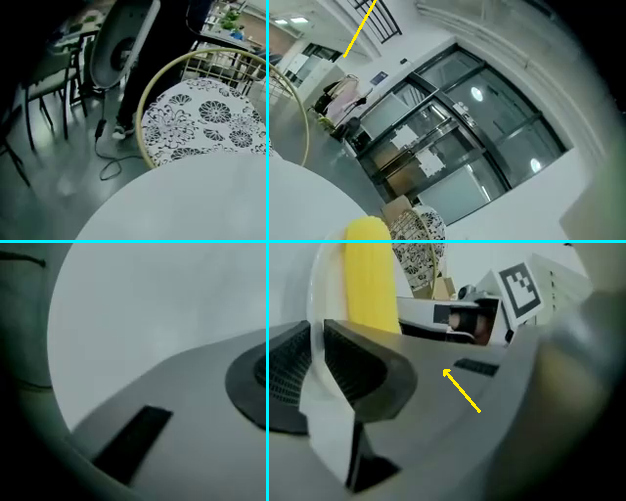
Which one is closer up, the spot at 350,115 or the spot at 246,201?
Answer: Going with the spot at 246,201.
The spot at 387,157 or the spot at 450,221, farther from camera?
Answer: I'd go with the spot at 387,157.
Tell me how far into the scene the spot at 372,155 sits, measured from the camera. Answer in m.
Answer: 3.21 m from the camera.
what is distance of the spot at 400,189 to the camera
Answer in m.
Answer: It's 2.99 m away.
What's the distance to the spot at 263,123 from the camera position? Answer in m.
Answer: 0.44 m or so.
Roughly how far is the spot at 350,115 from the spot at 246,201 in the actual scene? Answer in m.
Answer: About 4.22 m apart.
